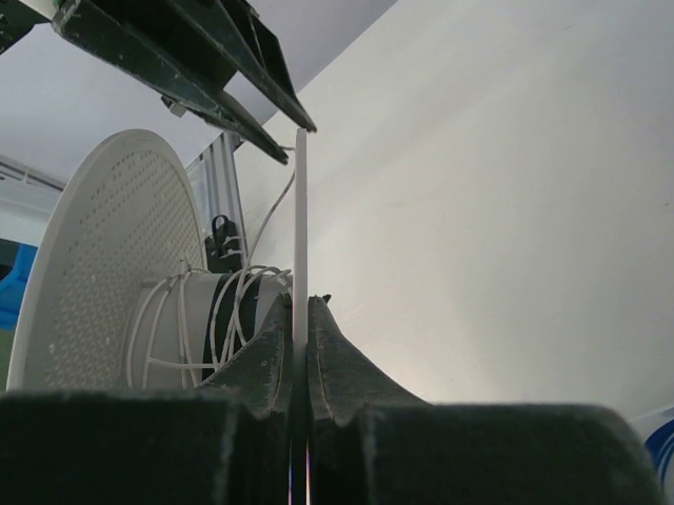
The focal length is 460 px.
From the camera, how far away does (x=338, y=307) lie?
50.2 centimetres

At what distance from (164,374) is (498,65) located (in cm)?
46.6

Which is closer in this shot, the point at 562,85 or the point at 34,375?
the point at 34,375

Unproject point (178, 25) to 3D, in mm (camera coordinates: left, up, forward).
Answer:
(83, 119, 231)

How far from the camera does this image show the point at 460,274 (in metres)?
0.426

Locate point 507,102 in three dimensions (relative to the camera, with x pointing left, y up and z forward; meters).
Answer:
(-0.169, 0.150, 0.463)

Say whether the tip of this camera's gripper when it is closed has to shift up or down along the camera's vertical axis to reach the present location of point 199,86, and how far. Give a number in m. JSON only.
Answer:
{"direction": "up", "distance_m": 0.101}

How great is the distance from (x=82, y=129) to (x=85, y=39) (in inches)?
24.13

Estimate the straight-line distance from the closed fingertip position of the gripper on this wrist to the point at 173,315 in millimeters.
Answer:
56

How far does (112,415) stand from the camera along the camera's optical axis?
3.2 cm

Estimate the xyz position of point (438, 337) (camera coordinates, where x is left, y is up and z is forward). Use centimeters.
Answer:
(-9.1, -7.6, 41.6)

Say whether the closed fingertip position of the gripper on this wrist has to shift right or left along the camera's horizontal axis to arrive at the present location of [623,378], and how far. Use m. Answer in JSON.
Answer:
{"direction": "right", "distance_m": 0.207}

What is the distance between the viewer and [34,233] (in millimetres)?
451

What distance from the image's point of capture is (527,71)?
0.461m

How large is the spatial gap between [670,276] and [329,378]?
13.25 inches

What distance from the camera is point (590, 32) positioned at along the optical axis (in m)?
0.433

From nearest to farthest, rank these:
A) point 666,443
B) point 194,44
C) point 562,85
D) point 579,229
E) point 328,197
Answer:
1. point 194,44
2. point 666,443
3. point 579,229
4. point 562,85
5. point 328,197

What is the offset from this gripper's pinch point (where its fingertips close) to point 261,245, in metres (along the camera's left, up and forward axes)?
(0.093, 0.026, 0.478)

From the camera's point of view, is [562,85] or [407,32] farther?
[407,32]

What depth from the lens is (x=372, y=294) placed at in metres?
0.480

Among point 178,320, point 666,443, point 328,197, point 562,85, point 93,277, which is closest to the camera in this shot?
point 93,277

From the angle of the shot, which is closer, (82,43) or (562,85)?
(82,43)

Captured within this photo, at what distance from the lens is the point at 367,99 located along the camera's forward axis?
59.9 centimetres

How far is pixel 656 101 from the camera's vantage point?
37.5cm

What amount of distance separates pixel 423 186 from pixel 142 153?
36.6 cm

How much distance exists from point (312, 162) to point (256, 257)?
151 mm

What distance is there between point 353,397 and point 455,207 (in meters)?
0.404
